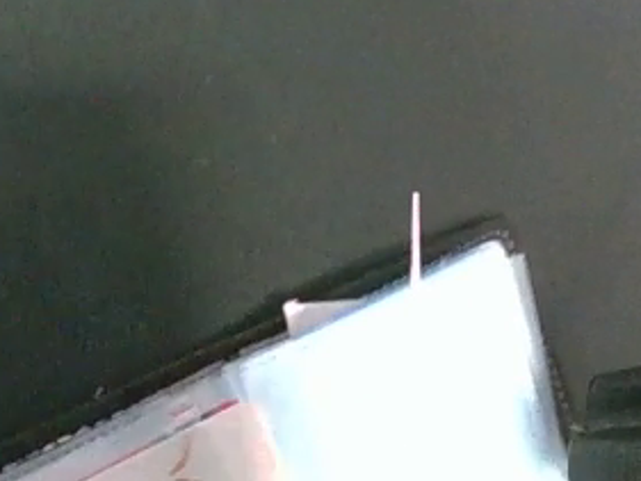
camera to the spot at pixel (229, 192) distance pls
Approximately 16.7 centimeters.

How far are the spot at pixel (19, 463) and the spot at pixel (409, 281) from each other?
Approximately 8.2 centimeters.

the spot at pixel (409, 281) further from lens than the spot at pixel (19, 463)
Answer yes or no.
Yes.

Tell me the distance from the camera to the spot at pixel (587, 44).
Approximately 23.0 centimeters.

